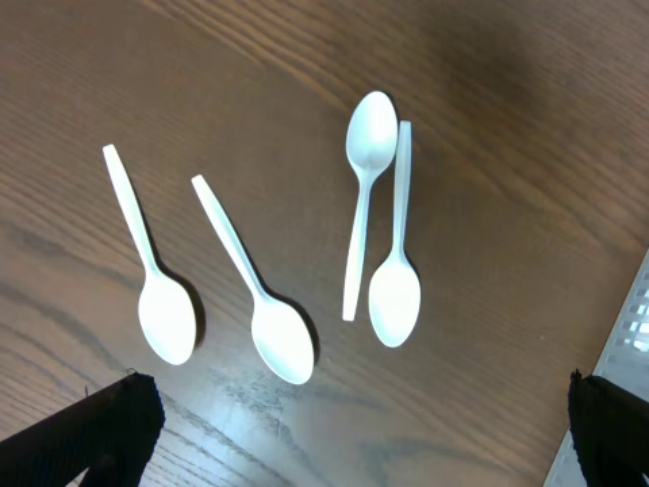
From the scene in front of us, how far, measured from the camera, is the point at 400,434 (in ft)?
1.041

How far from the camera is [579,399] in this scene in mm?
88

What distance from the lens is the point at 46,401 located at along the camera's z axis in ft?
1.069

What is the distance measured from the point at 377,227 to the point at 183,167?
0.152m

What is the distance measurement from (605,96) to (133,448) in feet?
1.284

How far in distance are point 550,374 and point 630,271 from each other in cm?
10.3

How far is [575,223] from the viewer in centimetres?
32.6

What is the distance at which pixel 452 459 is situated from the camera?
315 mm

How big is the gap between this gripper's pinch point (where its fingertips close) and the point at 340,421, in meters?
0.244

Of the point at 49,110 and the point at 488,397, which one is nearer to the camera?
the point at 488,397

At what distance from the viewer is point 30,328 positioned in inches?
12.98

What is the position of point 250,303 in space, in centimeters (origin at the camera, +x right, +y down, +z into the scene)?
(-5.3, 4.4, 32.7)

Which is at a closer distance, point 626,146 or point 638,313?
point 638,313

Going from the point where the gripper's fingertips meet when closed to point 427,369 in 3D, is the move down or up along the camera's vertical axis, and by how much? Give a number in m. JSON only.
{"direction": "down", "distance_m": 0.060}

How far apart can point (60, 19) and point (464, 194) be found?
334 millimetres

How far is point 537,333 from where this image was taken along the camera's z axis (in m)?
0.320

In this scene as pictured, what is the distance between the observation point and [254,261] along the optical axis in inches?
12.96

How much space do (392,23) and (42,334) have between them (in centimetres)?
34.9

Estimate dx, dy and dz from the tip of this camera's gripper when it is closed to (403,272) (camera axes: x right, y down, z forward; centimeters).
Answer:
(5.1, -1.3, 22.2)

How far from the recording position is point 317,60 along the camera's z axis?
13.38 inches

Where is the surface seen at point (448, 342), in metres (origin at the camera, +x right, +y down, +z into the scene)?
(0.093, 0.074, 0.321)

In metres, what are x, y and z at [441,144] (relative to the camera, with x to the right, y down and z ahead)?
(0.090, -0.077, 0.332)

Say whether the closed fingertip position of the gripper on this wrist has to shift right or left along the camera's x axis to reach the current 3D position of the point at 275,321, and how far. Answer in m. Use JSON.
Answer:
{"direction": "left", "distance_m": 0.041}

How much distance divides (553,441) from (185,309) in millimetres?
288

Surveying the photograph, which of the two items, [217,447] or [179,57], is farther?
[179,57]
